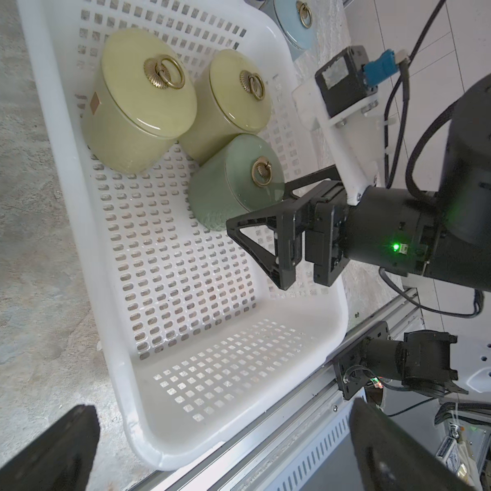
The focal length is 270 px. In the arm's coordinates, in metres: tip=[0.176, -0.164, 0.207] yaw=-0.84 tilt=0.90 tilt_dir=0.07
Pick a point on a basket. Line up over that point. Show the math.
Basket: at (210, 341)
Where the gripper would land: (131, 366)
Gap right in the picture ≈ 0.110 m
Gap up in the picture ≈ 0.002 m
Picture right, in the arm's axes = (cos(yaw), sin(yaw)) = (cos(-0.84), sin(-0.84)) = (0.667, -0.745)
Picture up, in the arm's axes = (-sin(yaw), cos(yaw)) = (0.745, 0.667)
Move = gap right × picture right + gap up × picture up = 0.110 × (0.667, -0.745) + 0.002 × (0.745, 0.667) = (0.075, -0.081) m
Goal = tip + move = (0.176, -0.164) + (0.075, -0.081) = (0.251, -0.245) m
Distance to move = √(0.075² + (-0.081)²) = 0.110 m
Already lined up (within 0.02 m)? 0.110 ≥ 0.02, so no
